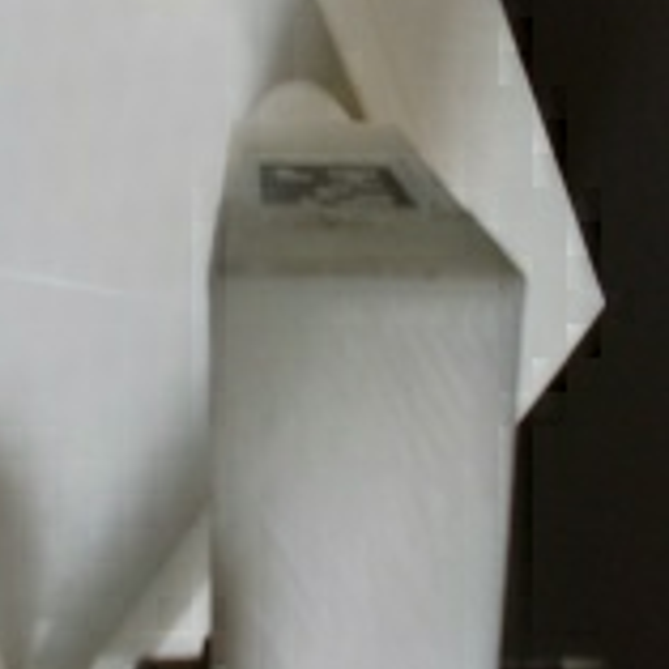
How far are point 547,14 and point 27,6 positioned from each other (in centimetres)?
11.8

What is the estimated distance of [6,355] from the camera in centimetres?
15.5

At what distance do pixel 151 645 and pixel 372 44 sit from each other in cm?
8.5

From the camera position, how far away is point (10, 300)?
153 millimetres

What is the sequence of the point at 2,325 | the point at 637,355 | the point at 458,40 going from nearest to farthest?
1. the point at 458,40
2. the point at 2,325
3. the point at 637,355

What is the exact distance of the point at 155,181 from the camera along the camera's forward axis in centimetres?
15.4

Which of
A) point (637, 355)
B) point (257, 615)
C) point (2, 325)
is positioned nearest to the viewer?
point (257, 615)

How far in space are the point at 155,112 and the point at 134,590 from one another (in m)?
0.07

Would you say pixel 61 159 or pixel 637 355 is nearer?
pixel 61 159

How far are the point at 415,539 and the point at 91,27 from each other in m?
0.11

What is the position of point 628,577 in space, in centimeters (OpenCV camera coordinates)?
(8.0, 3.8, 18.9)

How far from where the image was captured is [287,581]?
68 mm

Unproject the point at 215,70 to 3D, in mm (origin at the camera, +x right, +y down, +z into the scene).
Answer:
(-27, -34, 152)

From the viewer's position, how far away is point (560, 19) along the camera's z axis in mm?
163

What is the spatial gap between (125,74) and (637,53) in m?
0.12

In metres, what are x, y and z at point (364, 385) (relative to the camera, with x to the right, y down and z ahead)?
(0.003, 0.003, 0.065)

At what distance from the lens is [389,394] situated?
0.215ft

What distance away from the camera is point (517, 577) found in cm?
18.4

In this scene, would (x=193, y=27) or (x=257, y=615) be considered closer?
(x=257, y=615)

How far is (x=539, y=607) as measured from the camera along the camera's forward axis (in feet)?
0.61

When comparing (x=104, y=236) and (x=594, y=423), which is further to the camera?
(x=594, y=423)

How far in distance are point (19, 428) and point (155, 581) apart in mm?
39

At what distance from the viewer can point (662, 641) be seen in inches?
7.64
